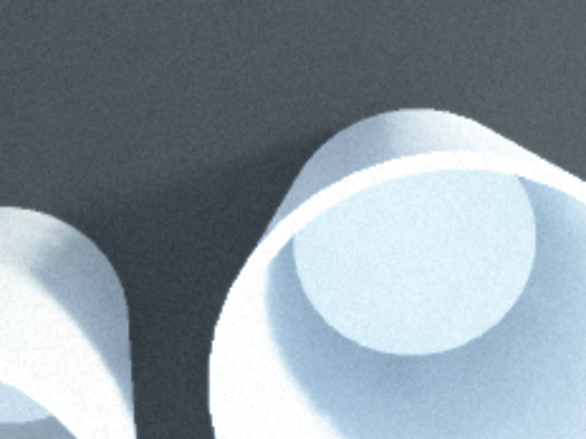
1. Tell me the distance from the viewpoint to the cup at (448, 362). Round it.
34 cm
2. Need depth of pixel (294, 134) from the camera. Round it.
33 cm
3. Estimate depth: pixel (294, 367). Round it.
31 cm
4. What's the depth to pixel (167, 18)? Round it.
32 cm
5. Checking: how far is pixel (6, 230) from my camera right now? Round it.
31 cm
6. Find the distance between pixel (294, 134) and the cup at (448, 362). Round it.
6 cm
